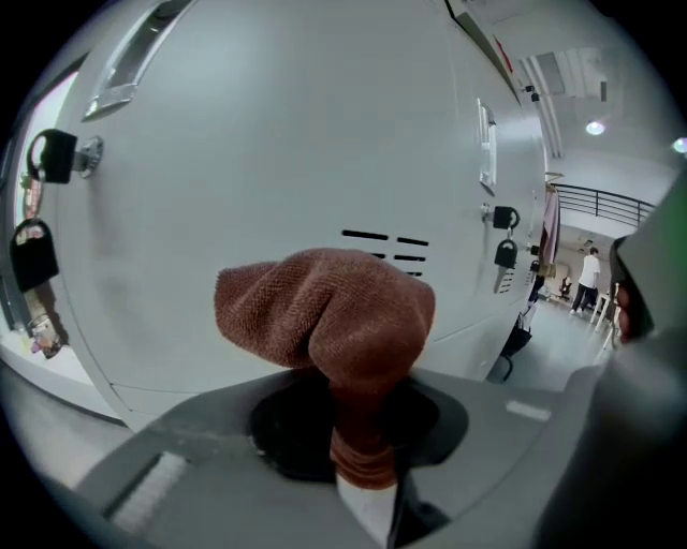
> Determine the distance from the spot at pixel (x=305, y=151) to the spot at pixel (x=327, y=138). Answer in centimetres.
1.3
> Guess how far the spot at pixel (x=266, y=242) is from the lens. Answer in centimetres.
6.9
> How far does the camera sit from the grey locker door seen at (x=267, y=139) (centimetres)?
5.4
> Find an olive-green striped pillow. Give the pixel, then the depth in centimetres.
not visible
